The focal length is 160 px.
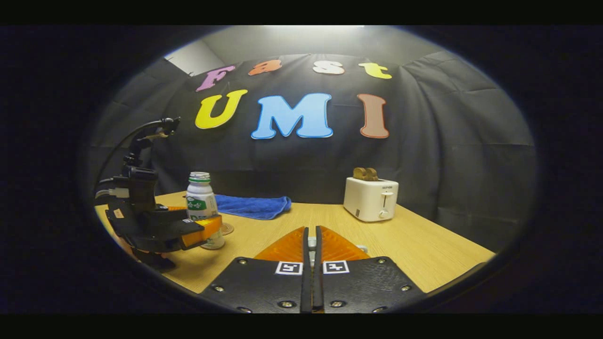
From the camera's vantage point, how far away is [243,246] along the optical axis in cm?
25.9

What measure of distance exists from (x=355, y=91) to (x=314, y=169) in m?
0.511

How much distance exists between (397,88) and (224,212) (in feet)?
3.642

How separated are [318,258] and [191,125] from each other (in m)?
0.976

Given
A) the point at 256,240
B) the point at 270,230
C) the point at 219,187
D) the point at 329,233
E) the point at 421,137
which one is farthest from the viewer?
the point at 219,187

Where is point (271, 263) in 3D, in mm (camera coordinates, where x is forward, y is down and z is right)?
(68, 57, -17)

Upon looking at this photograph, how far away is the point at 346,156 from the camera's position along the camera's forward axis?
1.999 ft

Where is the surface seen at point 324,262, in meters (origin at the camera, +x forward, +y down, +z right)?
(0.076, 0.061, 0.013)

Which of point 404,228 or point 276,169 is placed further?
point 276,169

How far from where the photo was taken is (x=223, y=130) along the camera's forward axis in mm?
653

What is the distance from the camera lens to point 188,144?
664 millimetres

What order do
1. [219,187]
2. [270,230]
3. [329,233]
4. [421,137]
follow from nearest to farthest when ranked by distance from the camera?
[329,233] < [270,230] < [421,137] < [219,187]

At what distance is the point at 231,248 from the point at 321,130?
57.1 cm

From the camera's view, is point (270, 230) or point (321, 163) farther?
point (321, 163)

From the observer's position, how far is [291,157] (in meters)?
0.619

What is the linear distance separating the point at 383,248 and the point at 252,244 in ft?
0.931

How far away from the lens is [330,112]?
61.3cm

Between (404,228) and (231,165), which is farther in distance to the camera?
(231,165)

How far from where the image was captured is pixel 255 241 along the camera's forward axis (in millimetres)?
290

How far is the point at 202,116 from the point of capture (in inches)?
26.26

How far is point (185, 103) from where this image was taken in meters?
0.644

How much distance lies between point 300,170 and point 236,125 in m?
0.403

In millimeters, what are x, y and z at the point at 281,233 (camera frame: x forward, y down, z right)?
(344, 171, -51)
